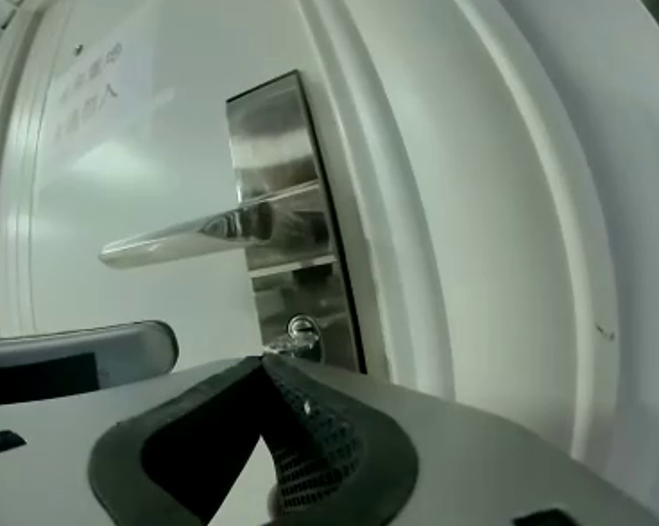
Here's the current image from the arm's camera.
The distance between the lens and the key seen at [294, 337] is 0.180 m.
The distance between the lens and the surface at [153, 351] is 0.089 m.
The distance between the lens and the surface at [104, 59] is 0.239 m.
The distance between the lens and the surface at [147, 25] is 0.223 m.
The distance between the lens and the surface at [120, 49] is 0.232 m.
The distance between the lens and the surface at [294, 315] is 0.180 m.
